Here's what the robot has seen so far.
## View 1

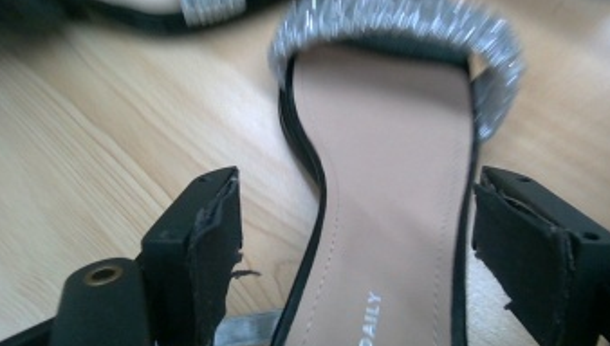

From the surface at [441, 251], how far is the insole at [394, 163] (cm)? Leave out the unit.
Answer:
3.9
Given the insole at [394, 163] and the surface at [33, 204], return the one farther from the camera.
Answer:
surface at [33, 204]
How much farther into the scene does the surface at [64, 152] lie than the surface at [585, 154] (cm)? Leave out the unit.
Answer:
2.7
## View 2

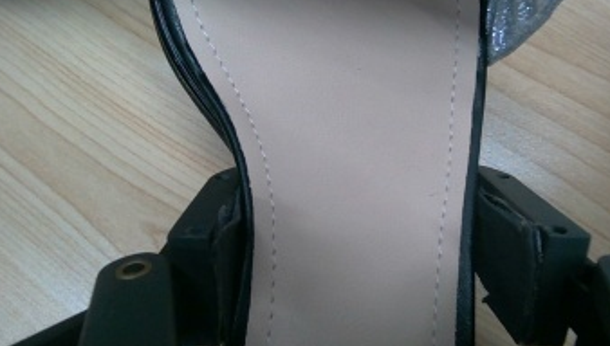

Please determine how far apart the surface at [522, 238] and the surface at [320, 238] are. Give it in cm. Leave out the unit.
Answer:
3.6
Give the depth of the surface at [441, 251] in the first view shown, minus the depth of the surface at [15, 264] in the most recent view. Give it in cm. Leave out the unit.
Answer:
-2.5
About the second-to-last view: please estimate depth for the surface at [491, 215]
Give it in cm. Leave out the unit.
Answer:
8.8
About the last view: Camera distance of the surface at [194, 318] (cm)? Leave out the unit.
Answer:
6.8
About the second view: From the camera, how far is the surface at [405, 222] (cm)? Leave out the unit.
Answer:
7.5
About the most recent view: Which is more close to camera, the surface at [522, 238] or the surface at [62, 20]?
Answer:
surface at [522, 238]
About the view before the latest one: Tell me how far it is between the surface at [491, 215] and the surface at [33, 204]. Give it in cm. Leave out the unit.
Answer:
18.6
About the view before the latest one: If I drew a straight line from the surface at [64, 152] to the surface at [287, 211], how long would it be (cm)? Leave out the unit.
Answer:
11.1
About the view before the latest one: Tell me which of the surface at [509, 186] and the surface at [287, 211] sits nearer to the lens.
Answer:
surface at [509, 186]
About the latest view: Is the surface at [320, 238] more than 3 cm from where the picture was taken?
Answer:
yes
